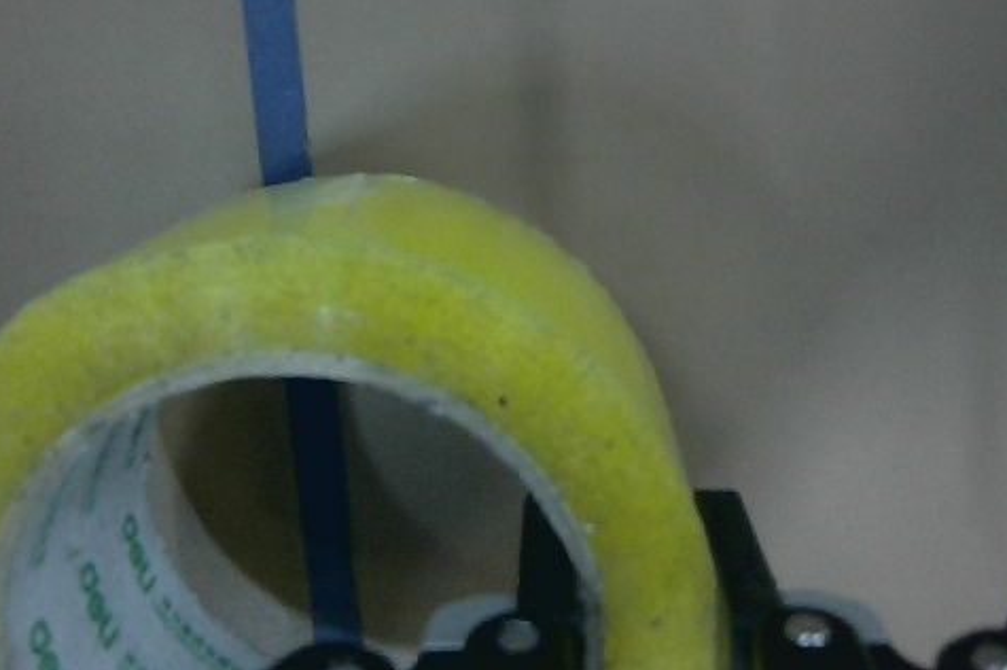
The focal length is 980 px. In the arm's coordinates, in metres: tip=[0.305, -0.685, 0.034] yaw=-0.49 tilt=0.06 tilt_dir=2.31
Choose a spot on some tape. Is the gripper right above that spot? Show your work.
Tape: pixel (28, 584)
Going straight down, the gripper lands at: (630, 555)
Offset right in the picture ≈ -0.085 m
Offset up in the picture ≈ 0.008 m, after correcting for the viewing angle (in raw pixels, the point is below the landing spot)
Picture right, in the arm's axes = (cos(yaw), sin(yaw)) = (cos(-0.49), sin(-0.49)) = (0.882, -0.471)
Picture up, in the arm's axes = (-sin(yaw), cos(yaw)) = (0.471, 0.882)
Move = offset right × picture right + offset up × picture up = -0.085 × (0.882, -0.471) + 0.008 × (0.471, 0.882) = (-0.071, 0.047) m
New position = tip + move = (0.305, -0.685) + (-0.071, 0.047) = (0.234, -0.638) m
Distance to move = √((-0.071)² + 0.047²) = 0.085 m
Lined up (within 0.02 m)? 0.085 ≥ 0.02, so no
